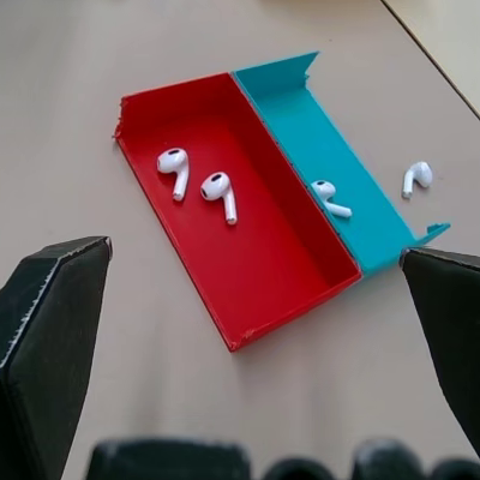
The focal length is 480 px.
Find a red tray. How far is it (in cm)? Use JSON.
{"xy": [268, 240], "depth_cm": 27.5}
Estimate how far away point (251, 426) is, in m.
0.23
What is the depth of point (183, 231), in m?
0.27
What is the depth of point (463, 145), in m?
0.36
